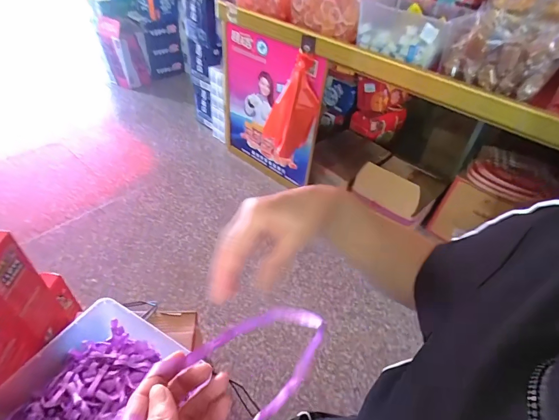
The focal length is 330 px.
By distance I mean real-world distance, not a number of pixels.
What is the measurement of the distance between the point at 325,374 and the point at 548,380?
99.1cm

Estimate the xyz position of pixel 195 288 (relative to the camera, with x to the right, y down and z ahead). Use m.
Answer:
(-0.306, 0.286, 1.180)

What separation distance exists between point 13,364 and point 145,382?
57.0 centimetres

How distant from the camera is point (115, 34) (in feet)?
7.718

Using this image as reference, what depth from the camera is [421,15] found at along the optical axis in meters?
1.190

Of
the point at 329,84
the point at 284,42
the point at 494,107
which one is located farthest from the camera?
the point at 329,84

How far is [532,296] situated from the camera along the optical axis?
0.590 ft

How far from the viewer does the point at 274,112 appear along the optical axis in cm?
136.3

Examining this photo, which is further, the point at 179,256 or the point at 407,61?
the point at 179,256

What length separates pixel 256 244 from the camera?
0.288m

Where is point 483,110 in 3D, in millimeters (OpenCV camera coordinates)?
(610, -298, 975)

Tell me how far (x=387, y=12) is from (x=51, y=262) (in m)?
1.545

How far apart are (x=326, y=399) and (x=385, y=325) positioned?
0.350 meters

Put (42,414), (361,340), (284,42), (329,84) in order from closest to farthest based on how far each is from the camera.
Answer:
(42,414) → (361,340) → (284,42) → (329,84)

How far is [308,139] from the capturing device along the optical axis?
1.486 metres

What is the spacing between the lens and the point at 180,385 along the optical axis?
255 millimetres

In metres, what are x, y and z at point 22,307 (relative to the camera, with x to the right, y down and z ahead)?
(-0.496, 0.188, 0.629)

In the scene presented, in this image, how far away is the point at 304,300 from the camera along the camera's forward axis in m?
1.202

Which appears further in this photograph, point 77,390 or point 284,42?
point 284,42

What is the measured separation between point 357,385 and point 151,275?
0.821m

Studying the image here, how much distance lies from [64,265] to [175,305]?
51.6cm

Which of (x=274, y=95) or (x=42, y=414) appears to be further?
(x=274, y=95)

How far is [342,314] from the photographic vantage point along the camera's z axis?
118.0 centimetres
